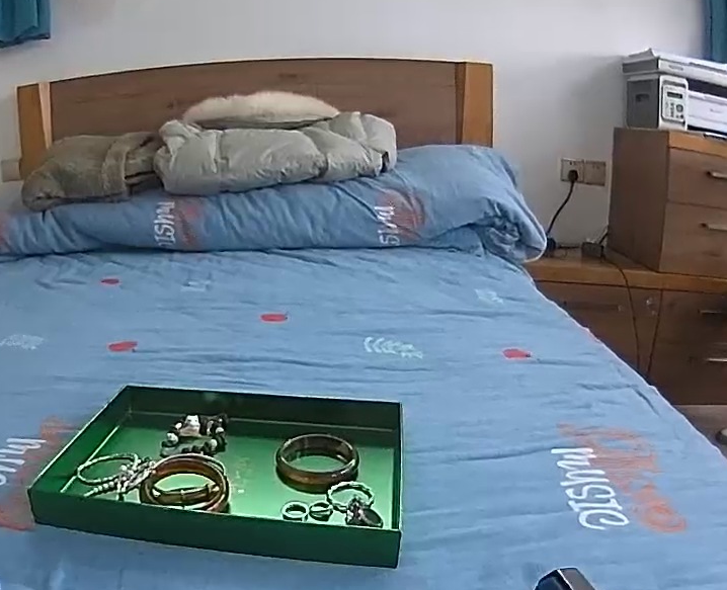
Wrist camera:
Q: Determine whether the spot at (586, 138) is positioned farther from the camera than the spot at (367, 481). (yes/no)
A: Yes
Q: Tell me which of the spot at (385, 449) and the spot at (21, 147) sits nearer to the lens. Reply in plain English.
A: Of the spot at (385, 449) and the spot at (21, 147), the one in front from the camera's view is the spot at (385, 449).
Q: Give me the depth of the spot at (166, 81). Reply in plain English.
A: From the lens, the spot at (166, 81) is about 188 centimetres away.
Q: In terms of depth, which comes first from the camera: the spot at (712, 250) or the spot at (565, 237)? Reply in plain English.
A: In the depth comparison of the spot at (712, 250) and the spot at (565, 237), the closer one is the spot at (712, 250).
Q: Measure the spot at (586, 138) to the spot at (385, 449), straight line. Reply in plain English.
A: The distance of the spot at (586, 138) from the spot at (385, 449) is about 178 centimetres.
